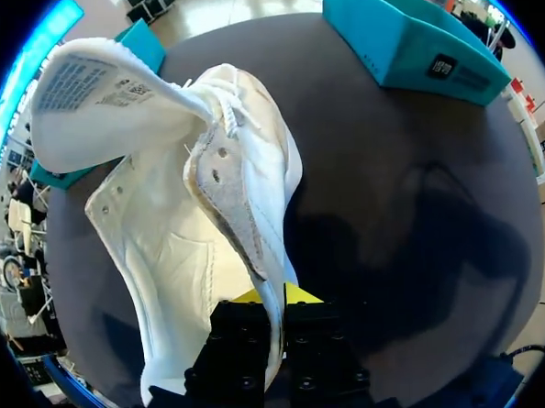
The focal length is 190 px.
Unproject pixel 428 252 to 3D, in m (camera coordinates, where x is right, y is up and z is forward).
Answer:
(0.189, -0.057, 0.173)

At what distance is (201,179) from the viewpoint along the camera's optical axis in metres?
0.070

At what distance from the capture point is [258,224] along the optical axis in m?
0.088

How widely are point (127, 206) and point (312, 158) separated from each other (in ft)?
0.644

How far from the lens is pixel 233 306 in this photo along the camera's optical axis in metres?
0.080

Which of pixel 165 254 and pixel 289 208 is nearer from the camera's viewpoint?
pixel 165 254

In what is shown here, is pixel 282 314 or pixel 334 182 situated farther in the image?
pixel 334 182

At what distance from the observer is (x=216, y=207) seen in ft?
0.238

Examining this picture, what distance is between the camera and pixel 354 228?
0.194m

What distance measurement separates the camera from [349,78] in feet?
0.778

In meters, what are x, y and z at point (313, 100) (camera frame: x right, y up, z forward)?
(0.055, 0.143, 0.234)

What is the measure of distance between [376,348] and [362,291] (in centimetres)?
8.5

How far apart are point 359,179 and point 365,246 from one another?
7.6 cm

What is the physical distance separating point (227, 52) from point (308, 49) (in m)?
0.156

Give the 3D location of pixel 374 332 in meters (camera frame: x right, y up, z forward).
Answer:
(0.118, -0.148, 0.164)

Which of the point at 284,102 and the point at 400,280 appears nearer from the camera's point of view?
the point at 400,280

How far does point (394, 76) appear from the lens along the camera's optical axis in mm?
199

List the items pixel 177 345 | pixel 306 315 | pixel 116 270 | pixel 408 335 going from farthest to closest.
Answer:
pixel 116 270
pixel 408 335
pixel 177 345
pixel 306 315

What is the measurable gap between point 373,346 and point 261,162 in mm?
234

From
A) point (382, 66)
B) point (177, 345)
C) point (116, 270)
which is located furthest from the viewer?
point (116, 270)

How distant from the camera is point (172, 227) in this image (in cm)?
14.9

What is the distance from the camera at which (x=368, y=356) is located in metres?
0.156

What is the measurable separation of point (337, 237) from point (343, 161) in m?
0.087
